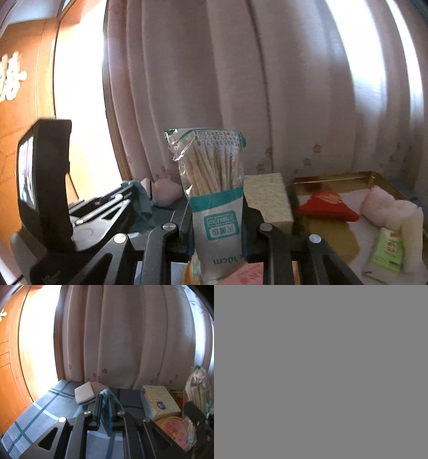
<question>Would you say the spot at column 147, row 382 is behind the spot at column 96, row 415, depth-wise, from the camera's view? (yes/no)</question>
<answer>Yes.</answer>
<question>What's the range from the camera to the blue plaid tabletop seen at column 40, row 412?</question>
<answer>16.8 centimeters.</answer>
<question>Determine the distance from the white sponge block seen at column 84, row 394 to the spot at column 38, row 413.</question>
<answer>16.0 centimeters.</answer>
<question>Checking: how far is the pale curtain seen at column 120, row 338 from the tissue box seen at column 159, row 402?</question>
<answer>21.1 centimeters.</answer>
